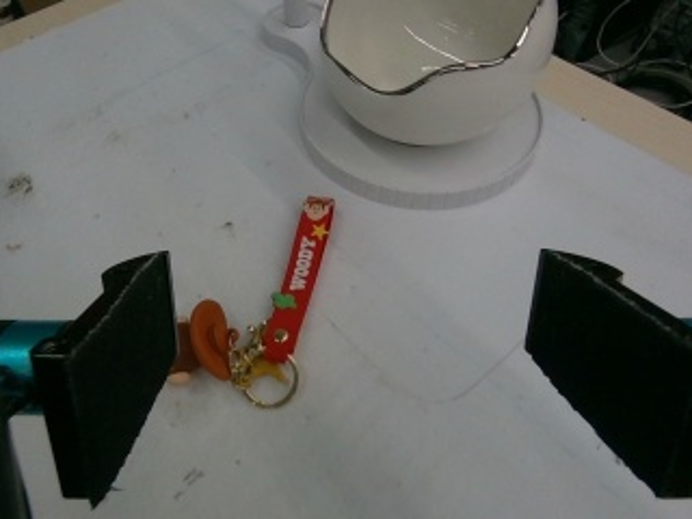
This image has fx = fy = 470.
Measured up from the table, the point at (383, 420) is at 0 millimetres.
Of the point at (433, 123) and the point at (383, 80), the point at (433, 123) is higher.
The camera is 229 millimetres above the table.
